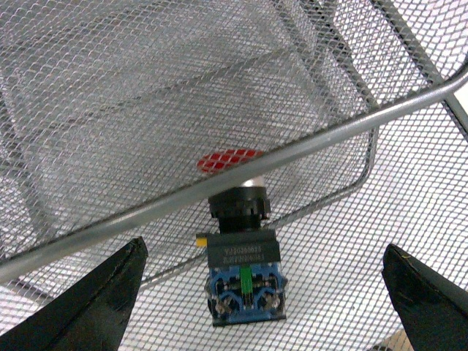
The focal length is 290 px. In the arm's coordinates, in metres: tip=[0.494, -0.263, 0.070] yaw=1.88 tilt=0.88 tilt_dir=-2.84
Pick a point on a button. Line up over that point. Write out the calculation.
Button: pixel (245, 274)
Going straight down, the gripper lands at: (251, 251)
Gap right in the image ~ -0.003 m
Gap up in the image ~ -0.010 m
Image right, in the arm's axes = (cos(yaw), sin(yaw)) = (cos(1.88), sin(1.88)) = (-0.304, 0.953)
Image up, in the arm's axes = (-sin(yaw), cos(yaw)) = (-0.953, -0.304)
Move = gap right * image right + gap up * image up = -0.003 * (-0.304, 0.953) + (-0.010) * (-0.953, -0.304) = (0.010, 0.000) m
Goal = tip + move = (0.494, -0.263) + (0.010, 0.000) = (0.504, -0.263) m
Length of the move = sqrt(0.010**2 + 0.000**2) = 0.010 m
Already lined up (within 0.02 m)? 0.010 < 0.02, so yes
